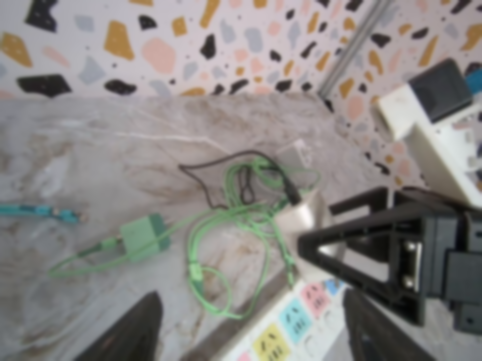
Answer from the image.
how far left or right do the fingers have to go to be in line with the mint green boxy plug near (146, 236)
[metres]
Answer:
0.124 left
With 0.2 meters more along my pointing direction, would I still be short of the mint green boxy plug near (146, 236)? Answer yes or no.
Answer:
no
